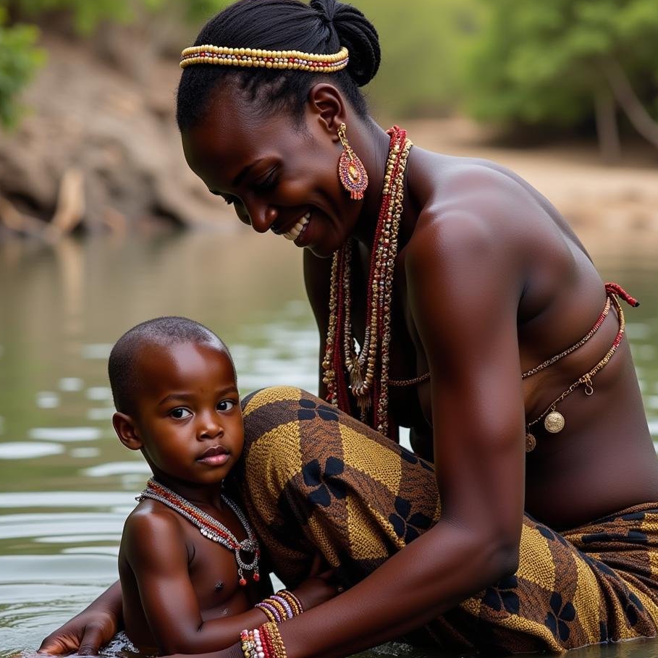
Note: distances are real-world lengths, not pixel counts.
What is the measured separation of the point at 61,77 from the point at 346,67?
24.8m

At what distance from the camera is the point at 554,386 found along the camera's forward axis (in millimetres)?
2917

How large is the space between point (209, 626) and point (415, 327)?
2.73 ft

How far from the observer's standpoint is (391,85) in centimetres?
4276

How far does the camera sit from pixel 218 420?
300 centimetres

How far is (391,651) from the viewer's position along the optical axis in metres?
3.02

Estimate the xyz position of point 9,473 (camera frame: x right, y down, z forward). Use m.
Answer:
(-1.26, 0.57, 4.93)

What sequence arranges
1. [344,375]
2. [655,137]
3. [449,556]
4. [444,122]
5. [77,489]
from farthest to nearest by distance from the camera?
[444,122] → [655,137] → [77,489] → [344,375] → [449,556]

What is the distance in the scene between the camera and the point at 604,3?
101ft

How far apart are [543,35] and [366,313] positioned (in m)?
31.4

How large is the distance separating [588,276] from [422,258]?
0.58 m

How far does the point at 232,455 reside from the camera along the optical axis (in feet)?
9.79

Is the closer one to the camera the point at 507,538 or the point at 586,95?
the point at 507,538

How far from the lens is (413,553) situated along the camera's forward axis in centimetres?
261

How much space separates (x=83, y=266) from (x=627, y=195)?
45.6 ft

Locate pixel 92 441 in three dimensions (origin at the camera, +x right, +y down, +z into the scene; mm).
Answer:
(-1041, 497, 5518)

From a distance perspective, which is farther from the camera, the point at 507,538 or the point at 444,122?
the point at 444,122

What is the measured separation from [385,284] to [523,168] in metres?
28.1

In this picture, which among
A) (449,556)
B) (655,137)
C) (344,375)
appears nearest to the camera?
(449,556)

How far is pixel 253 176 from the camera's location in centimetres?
276

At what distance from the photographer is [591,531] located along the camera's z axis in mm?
3045

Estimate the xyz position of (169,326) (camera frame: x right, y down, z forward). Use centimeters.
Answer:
(-39, -1, 309)
